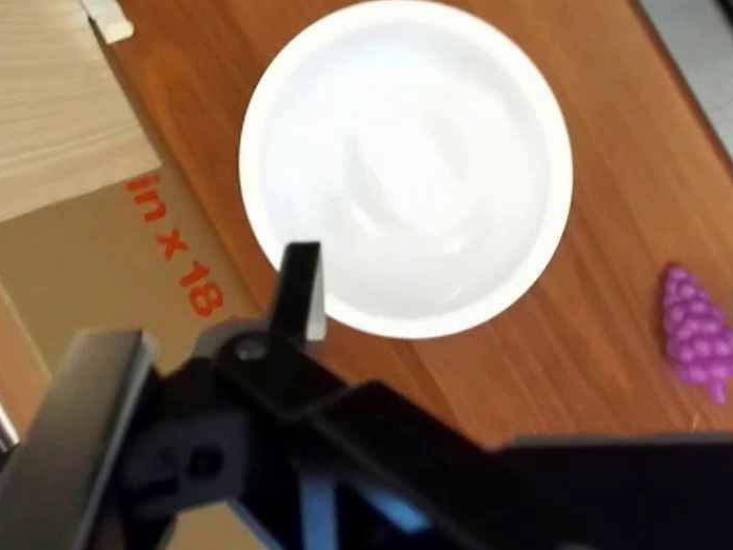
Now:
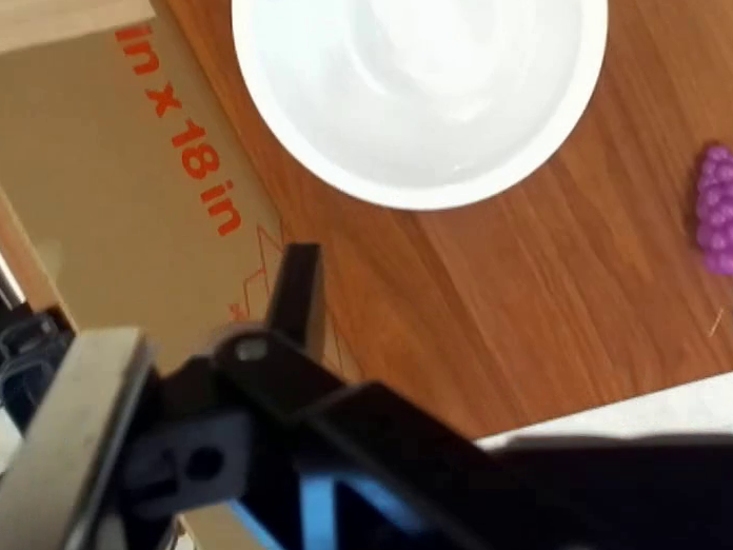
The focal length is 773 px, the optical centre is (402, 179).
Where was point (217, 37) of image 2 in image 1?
[220, 184]
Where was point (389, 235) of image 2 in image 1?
[386, 362]
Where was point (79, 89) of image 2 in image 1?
[96, 240]
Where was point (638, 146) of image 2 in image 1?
[607, 270]
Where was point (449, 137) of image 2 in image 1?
[437, 268]
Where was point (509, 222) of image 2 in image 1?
[495, 344]
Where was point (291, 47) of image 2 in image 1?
[291, 195]
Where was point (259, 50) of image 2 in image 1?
[264, 199]
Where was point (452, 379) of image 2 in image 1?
hidden
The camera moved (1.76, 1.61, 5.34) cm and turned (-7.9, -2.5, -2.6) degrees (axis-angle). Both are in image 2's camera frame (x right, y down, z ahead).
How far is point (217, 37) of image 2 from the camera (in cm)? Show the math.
Match in image 1: (220, 184)
Lens distortion: small
With the camera's turn undone = (220, 184) rotated by (7.9, 2.5, 2.6) degrees = (256, 70)
Disparity in x = 256 - 217 = 39 px
Pixels from centre = 256 - 402 = -146 px
Depth = (focal length * move right - pixels from centre * move ahead) / disparity = (773 * 1.76 - (-146) * 5.34) / 39 = (1360.48 - (-779.64)) / 39 = 2140.12 / 39 = 54.9 cm
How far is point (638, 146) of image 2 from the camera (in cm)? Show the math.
Match in image 1: (607, 270)
Lens distortion: small
With the camera's turn undone = (607, 270) rotated by (7.9, 2.5, 2.6) degrees = (640, 173)
Disparity in y = 173 - 146 = 27 px
Pixels from centre = 173 - 179 = -6 px
Depth = (focal length * move down - pixels from centre * move ahead) / disparity = (773 * 1.61 - (-6) * 5.34) / 27 = (1244.53 - (-32.04)) / 27 = 1276.57 / 27 = 47.3 cm
